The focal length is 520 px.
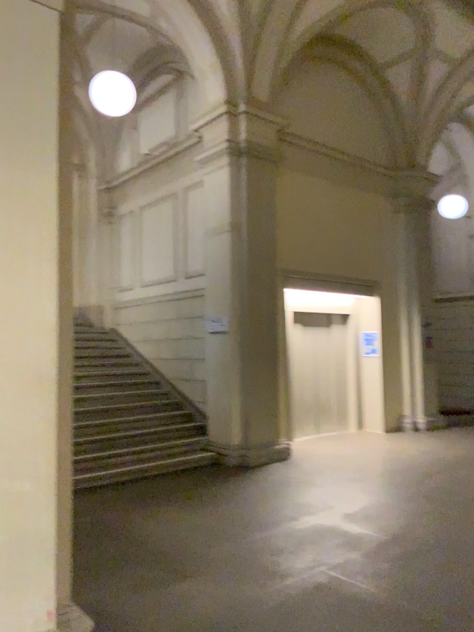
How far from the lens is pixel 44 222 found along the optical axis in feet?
7.81

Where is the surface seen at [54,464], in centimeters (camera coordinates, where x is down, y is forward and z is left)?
(67, 233, 82)

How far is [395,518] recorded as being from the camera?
4508mm

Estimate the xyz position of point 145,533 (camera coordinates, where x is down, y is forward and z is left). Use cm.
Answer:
(175, 419, 74)

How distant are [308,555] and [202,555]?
0.76 metres

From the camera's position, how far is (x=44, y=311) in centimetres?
236

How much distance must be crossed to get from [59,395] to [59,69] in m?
1.54

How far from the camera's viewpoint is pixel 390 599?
10.2 feet

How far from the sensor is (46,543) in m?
2.32

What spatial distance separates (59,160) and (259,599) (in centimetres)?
267

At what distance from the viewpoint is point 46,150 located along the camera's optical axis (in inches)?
95.0

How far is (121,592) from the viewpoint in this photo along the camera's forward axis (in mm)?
3203

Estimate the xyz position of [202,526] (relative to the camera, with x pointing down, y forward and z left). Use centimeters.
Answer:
(176, 434, 29)

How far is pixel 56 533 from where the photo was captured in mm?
2348

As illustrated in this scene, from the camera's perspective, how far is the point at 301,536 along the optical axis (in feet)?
13.5
